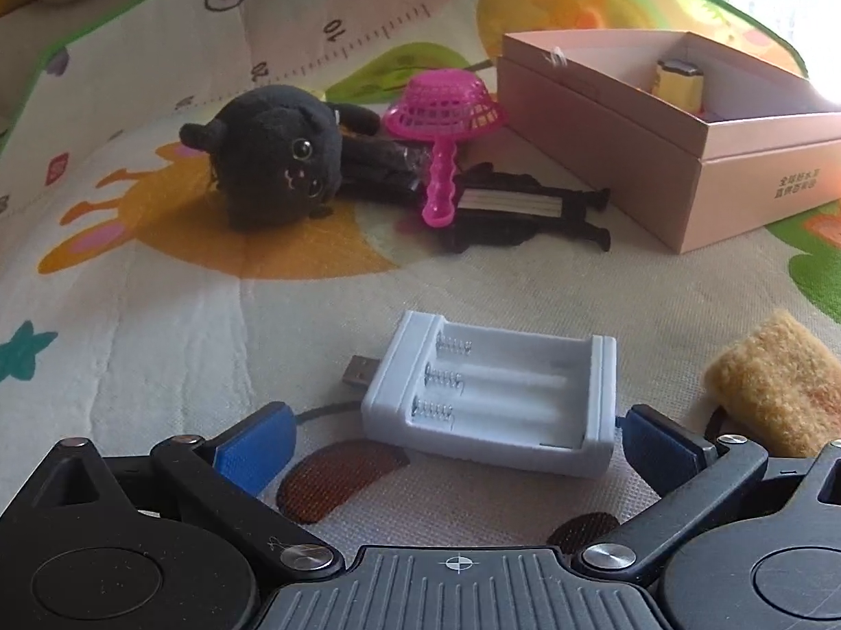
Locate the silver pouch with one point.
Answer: not visible
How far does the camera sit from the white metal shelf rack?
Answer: not in view
